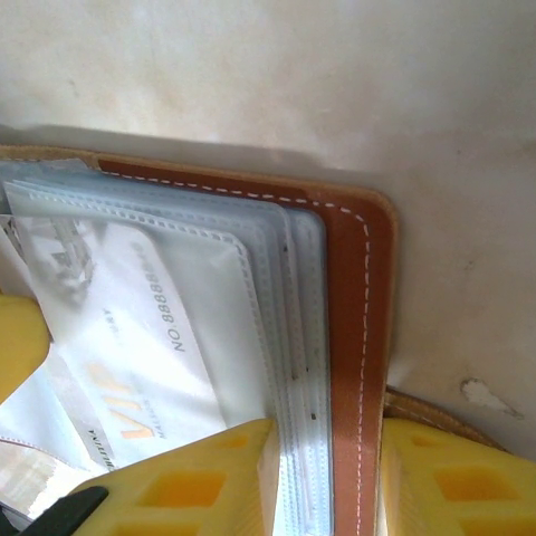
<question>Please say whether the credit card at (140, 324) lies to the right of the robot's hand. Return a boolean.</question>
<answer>False</answer>
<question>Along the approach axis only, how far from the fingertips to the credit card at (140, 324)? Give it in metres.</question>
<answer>0.005 m</answer>
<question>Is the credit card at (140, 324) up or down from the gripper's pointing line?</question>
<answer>Up</answer>
